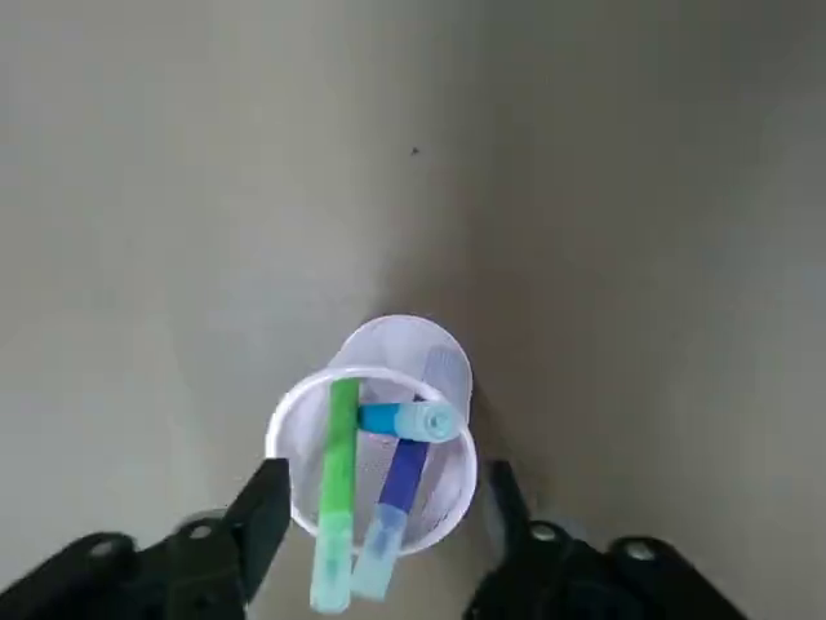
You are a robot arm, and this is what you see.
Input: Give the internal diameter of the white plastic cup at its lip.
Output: 0.08 m
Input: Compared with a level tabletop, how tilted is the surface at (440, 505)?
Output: 76°
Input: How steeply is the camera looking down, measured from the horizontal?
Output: 74°
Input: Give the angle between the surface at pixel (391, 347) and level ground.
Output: 86°
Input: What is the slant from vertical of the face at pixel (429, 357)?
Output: 3°
